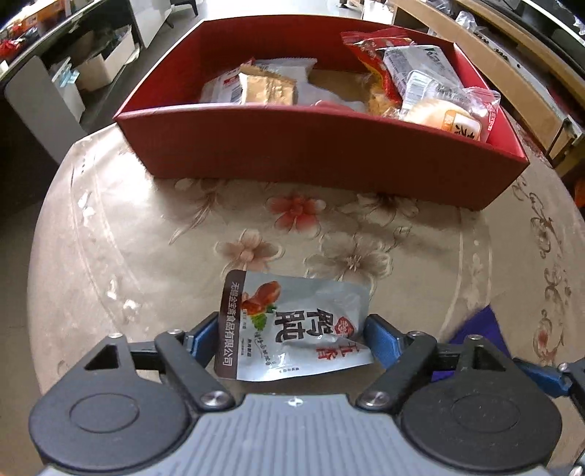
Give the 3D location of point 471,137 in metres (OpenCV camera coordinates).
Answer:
(0.115, -0.076, 0.138)

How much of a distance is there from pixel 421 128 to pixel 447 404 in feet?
0.426

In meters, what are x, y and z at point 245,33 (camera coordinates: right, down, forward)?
(-0.051, -0.229, 0.211)

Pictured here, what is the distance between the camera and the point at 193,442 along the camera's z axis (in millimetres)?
43

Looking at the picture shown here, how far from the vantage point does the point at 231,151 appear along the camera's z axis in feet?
0.521

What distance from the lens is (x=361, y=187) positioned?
0.589ft

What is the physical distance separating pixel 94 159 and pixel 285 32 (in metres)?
0.229

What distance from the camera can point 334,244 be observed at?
0.172 m

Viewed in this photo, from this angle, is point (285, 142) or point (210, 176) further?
point (210, 176)

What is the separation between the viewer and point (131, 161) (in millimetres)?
198

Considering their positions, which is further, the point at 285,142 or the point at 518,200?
the point at 518,200

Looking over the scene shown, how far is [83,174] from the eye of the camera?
0.195 meters

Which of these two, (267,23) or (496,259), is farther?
(267,23)

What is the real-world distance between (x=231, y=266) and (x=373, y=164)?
4.27 inches

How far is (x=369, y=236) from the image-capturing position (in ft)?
0.570

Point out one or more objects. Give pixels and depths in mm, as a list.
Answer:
- red box (311,161): 162 mm
- grey pouch (293,326): 133 mm

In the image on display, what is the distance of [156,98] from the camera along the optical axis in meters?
0.165

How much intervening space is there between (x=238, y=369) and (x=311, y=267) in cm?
7.6
